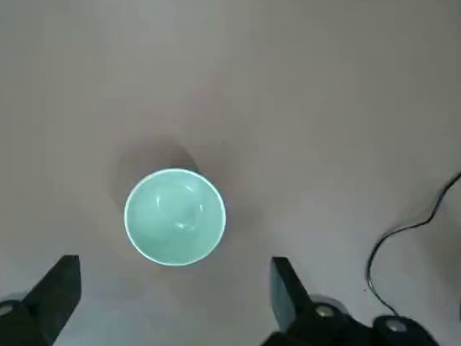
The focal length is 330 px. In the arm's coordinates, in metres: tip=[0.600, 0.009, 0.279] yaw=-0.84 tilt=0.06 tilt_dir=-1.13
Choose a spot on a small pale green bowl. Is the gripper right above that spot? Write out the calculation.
Small pale green bowl: pixel (175, 209)
Where the gripper would land: (180, 170)
Offset right in the image ≈ -0.007 m
Offset up in the image ≈ -0.058 m
Image right, in the arm's axes = (cos(yaw), sin(yaw)) = (cos(-0.84), sin(-0.84)) = (0.667, -0.745)
Image up, in the arm's axes = (-sin(yaw), cos(yaw)) = (0.745, 0.667)
Move = offset right × image right + offset up × image up = -0.007 × (0.667, -0.745) + (-0.058) × (0.745, 0.667) = (-0.048, -0.033) m
Goal = tip + move = (0.600, 0.009) + (-0.048, -0.033) = (0.552, -0.024) m
Length of the move = √((-0.048)² + (-0.033)²) = 0.058 m
Lined up (within 0.02 m)? 0.058 ≥ 0.02, so no
